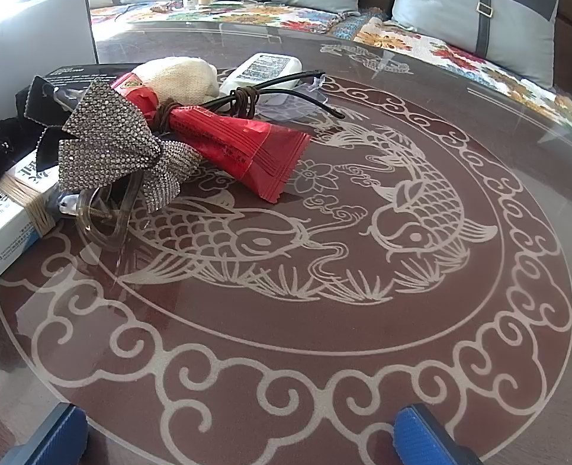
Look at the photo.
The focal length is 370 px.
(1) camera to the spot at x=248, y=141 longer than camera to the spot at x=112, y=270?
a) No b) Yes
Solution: b
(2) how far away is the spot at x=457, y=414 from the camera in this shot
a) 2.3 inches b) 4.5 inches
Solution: b
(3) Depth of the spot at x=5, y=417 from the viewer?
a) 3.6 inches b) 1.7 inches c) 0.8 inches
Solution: a
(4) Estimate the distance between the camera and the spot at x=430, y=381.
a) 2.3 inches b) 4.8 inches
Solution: b
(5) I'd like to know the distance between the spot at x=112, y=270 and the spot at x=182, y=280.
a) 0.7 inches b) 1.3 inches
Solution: b
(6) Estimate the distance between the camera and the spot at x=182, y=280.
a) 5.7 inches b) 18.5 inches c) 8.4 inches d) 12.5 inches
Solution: a
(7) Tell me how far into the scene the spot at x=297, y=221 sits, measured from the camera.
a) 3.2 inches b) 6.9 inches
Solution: b
